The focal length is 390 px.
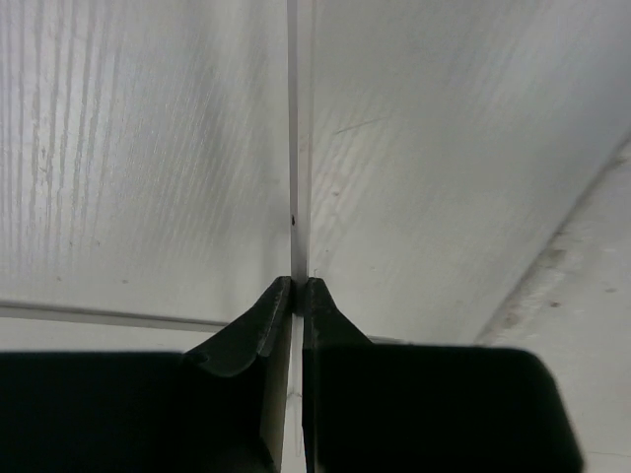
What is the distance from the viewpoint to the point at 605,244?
209mm

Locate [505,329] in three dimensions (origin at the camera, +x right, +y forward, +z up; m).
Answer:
(0.116, 0.229, -0.052)

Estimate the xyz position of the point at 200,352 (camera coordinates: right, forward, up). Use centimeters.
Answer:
(-2.3, 7.8, -2.2)

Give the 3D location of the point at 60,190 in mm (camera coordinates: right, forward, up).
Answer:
(-93, 141, 19)

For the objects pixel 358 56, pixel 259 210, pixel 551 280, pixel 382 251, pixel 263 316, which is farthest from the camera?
pixel 551 280

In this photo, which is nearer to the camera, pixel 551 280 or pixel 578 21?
pixel 578 21

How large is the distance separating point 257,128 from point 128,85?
45mm

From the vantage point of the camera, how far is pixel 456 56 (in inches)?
5.66

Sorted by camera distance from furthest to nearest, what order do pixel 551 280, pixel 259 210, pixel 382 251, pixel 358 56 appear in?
pixel 551 280
pixel 382 251
pixel 259 210
pixel 358 56

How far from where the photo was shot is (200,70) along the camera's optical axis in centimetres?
13.0

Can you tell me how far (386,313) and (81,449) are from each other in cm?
18.5

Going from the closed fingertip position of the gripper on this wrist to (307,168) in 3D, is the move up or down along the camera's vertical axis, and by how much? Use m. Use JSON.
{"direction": "up", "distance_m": 0.046}

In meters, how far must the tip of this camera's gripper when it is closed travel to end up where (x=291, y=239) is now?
0.028

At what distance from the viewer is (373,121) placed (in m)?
0.150

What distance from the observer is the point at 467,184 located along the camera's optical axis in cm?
17.3

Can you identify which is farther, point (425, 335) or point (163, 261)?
point (425, 335)

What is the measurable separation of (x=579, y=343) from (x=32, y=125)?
31.3 centimetres

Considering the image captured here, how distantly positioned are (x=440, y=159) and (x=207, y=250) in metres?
0.107

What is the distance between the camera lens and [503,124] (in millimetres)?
162

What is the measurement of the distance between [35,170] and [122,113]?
38 mm

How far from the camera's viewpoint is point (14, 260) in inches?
5.92

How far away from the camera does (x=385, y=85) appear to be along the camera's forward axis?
0.473 feet

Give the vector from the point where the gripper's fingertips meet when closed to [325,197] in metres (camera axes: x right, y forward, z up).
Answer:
(0.011, 0.013, 0.036)

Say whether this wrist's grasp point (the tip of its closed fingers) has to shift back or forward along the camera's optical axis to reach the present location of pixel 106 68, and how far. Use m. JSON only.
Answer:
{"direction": "back", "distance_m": 0.025}

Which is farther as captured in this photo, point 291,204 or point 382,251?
point 382,251

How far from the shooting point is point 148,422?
0.038 meters

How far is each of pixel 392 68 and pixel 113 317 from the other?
0.157 m
